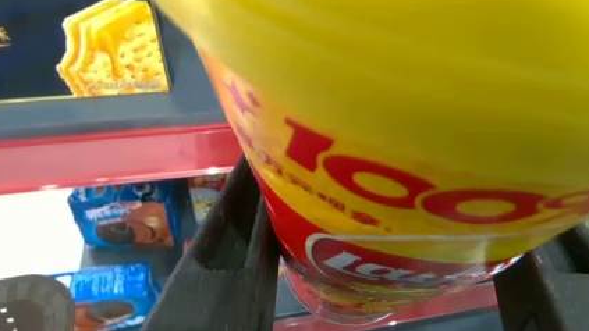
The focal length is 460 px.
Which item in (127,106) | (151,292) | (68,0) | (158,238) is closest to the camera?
(68,0)

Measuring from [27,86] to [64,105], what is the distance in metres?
0.026

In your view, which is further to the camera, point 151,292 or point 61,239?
point 61,239

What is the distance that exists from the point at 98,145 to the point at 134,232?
381 mm

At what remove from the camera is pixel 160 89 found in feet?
1.168

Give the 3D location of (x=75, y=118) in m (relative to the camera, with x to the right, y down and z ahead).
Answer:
(-0.154, -0.033, 0.338)

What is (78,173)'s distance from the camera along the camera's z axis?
34.2 centimetres

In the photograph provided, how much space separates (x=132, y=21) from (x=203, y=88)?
7.1 cm

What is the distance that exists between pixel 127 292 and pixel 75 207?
0.516 feet

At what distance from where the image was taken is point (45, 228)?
713mm

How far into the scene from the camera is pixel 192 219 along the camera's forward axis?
714mm

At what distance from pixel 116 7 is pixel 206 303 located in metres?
0.276

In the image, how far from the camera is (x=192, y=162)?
34.9cm

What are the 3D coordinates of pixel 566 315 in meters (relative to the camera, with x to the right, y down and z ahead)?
(0.042, 0.023, 0.067)

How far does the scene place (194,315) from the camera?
0.241ft

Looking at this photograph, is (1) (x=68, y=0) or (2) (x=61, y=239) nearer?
(1) (x=68, y=0)

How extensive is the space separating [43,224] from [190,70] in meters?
0.481

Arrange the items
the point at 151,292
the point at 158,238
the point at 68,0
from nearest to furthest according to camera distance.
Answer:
the point at 68,0, the point at 151,292, the point at 158,238

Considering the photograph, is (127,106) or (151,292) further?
(151,292)

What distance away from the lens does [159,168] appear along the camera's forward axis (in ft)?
1.142

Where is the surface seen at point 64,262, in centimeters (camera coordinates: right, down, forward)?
(-32.7, 13.9, 69.0)

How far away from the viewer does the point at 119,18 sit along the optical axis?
30.7 cm

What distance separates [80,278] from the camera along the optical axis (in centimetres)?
57.6
